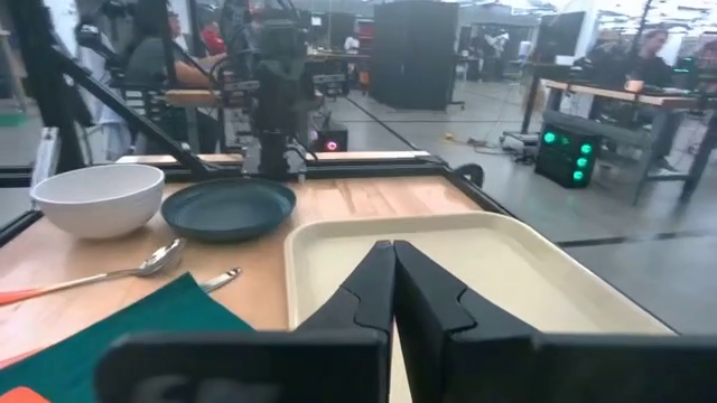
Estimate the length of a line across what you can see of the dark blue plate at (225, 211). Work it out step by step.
Actual span: about 18.5 cm
Opposite edges: (161, 209), (291, 209)
Apparent span = 291 - 161 = 130 px
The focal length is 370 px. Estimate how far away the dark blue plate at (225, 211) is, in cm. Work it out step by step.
Distance = focal length * actual span / apparent span = 370 * 18.5 / 130 = 52.7 cm
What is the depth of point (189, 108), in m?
1.943
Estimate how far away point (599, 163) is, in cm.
332.7
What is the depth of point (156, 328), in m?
0.337
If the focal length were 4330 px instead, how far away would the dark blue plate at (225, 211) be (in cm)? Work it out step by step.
Distance = focal length * actual span / apparent span = 4330 * 18.5 / 130 = 616.2 cm
